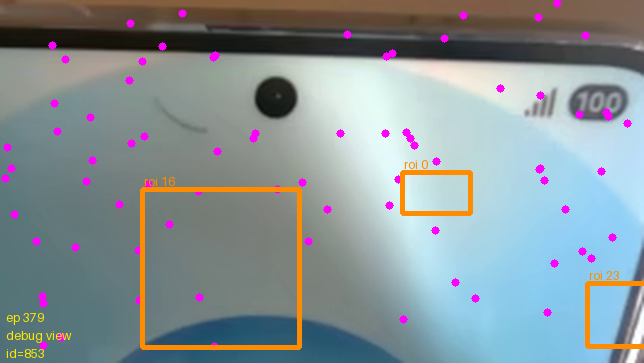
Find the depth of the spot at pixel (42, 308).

Maybe 2.8 inches.

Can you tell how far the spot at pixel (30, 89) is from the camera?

Roughly 2.6 inches from the viewpoint.

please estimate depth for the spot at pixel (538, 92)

It's 2.7 inches away.

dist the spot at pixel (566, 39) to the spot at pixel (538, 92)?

0.2 inches or so.

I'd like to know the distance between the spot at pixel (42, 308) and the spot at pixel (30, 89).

Best guess: 0.8 inches.

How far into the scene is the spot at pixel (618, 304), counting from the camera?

I'd estimate 3.0 inches.

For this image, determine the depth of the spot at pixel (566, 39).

2.7 inches.

